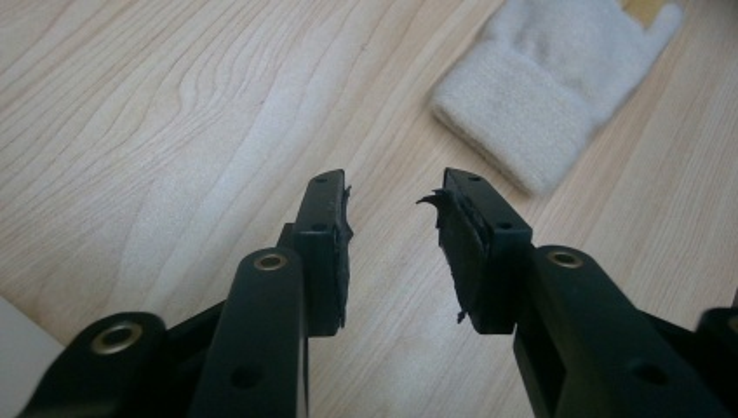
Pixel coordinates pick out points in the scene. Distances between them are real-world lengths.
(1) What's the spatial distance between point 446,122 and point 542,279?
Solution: 13.0 centimeters
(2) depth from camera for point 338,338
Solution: 15.3 centimeters
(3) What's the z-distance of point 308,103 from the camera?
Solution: 18.2 centimeters
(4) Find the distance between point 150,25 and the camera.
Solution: 18.0 centimeters
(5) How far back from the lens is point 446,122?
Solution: 18.7 centimeters
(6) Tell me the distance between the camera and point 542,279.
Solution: 6.9 centimeters
